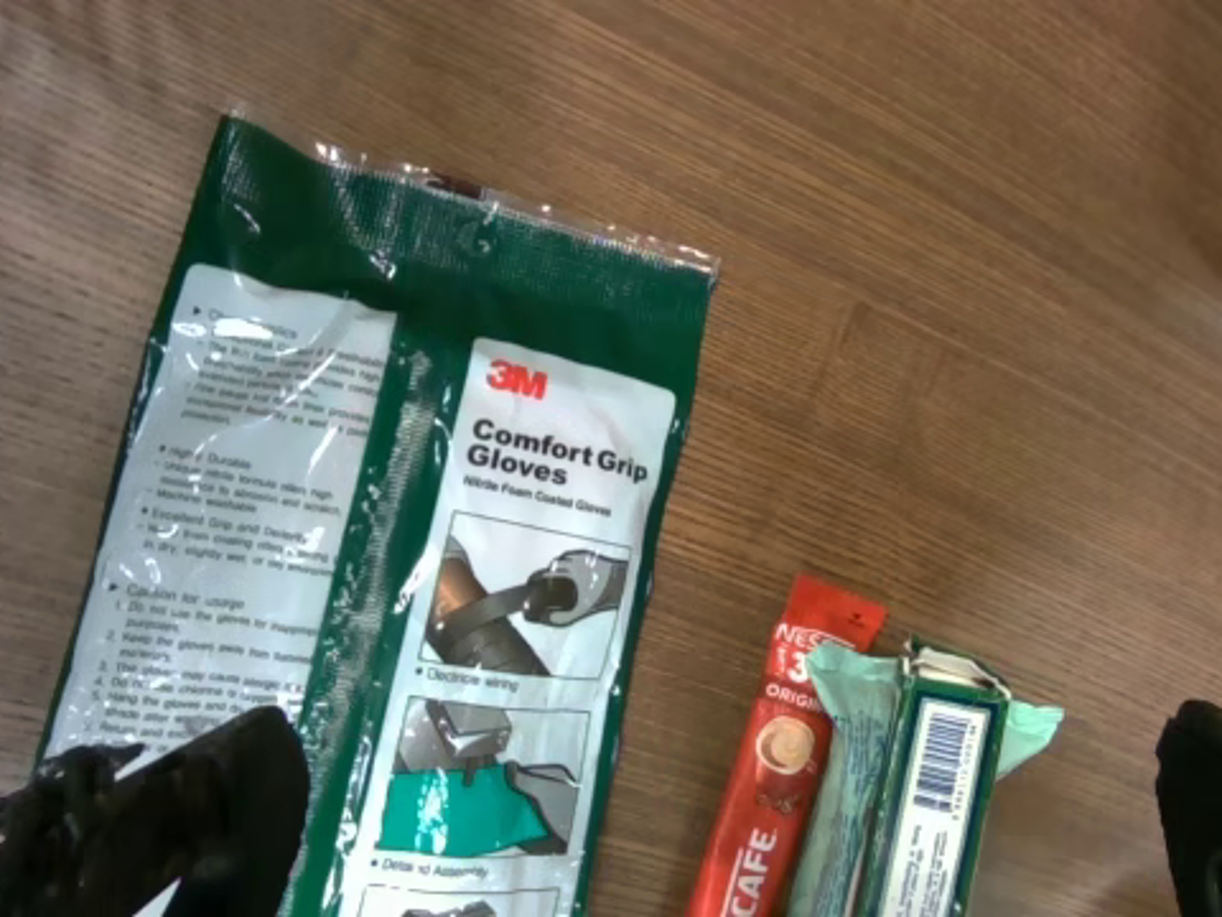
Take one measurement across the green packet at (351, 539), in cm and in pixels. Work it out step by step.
True size ≈ 13.4 cm
Edges: (114, 477), (641, 616)
Size in the image = √((641 - 114)² + (616 - 477)²) = 545 px
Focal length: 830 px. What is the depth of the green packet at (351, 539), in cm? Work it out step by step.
Distance = focal length · true size / size in the image = 830 · 13.4 / 545 = 20.4 cm
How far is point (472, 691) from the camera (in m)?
0.215
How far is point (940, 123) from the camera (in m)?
0.293
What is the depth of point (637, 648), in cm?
24.7
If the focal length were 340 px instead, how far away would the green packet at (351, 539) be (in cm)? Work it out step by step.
Distance = focal length · true size / size in the image = 340 · 13.4 / 545 = 8.4 cm
